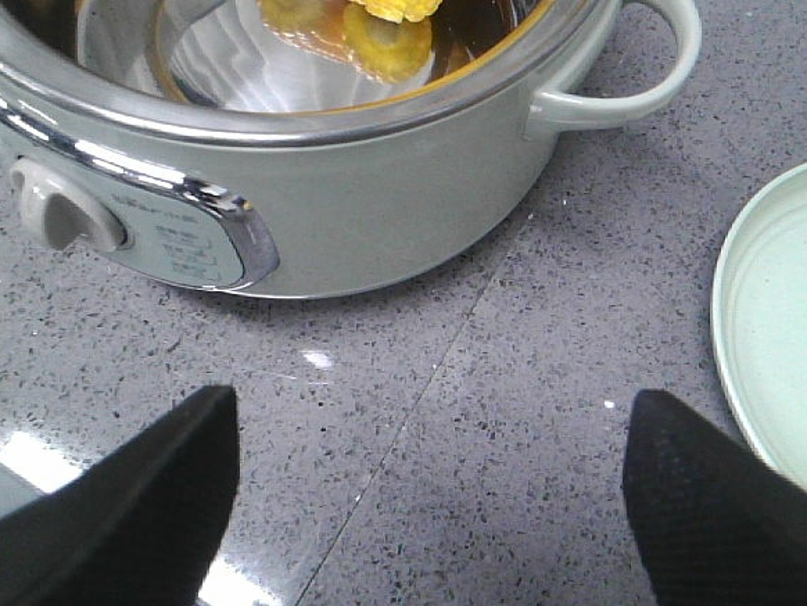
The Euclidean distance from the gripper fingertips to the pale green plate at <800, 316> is 0.266m.
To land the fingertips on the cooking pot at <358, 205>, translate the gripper 0.025m to the left, 0.010m up and 0.112m forward.
